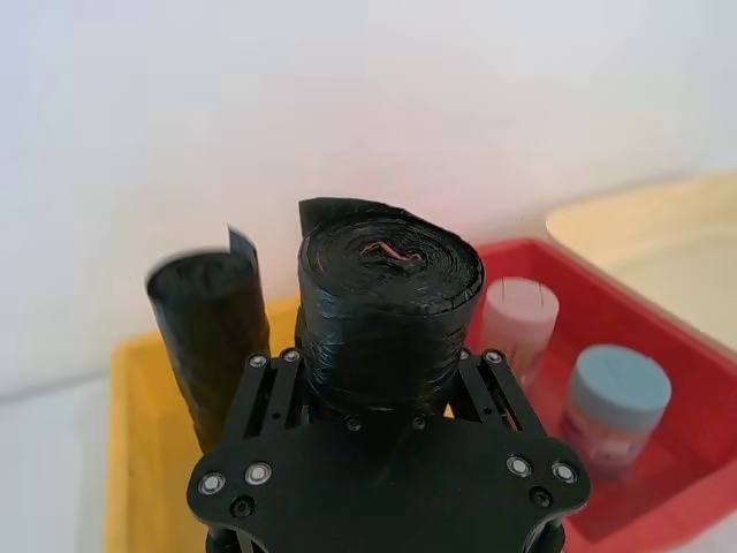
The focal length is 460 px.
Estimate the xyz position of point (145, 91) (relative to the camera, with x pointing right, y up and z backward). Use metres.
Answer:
(-0.129, 0.109, -0.262)

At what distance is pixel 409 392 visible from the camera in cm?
13.1

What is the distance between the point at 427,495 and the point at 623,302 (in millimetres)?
311

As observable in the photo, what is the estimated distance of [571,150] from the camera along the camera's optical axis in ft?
1.623

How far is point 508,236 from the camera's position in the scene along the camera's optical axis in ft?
1.657

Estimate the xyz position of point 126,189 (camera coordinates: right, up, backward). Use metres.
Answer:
(-0.151, 0.055, -0.281)

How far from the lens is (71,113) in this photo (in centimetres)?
24.7

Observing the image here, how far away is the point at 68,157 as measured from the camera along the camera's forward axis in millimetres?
257

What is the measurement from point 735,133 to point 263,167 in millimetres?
679

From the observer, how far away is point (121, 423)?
0.797 feet

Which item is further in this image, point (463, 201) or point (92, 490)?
point (463, 201)

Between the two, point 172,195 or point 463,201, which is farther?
point 463,201

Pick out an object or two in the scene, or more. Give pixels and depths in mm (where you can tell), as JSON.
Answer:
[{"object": "slimmer black roll", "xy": [209, 334]}, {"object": "garbage bag", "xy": [386, 300], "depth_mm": 113}]

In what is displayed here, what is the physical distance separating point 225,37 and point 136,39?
0.050 metres

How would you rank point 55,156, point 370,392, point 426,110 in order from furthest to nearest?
point 426,110, point 55,156, point 370,392

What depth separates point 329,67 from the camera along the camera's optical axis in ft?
1.030

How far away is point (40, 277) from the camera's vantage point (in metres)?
0.287

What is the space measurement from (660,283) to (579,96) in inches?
9.03
